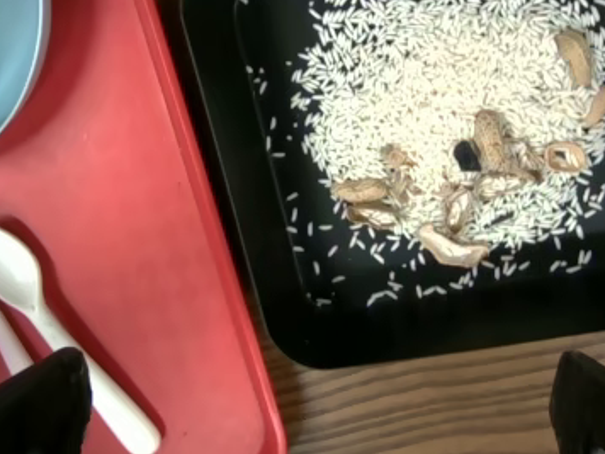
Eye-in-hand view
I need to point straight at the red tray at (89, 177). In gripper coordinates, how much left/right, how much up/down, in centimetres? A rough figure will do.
left 12 centimetres, then down 5 centimetres

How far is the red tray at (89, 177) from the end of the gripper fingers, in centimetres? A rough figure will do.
about 23 centimetres

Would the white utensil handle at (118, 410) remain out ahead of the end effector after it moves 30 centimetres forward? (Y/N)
N

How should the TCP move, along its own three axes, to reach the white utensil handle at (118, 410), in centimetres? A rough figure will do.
left 11 centimetres, then down 17 centimetres, then forward 15 centimetres

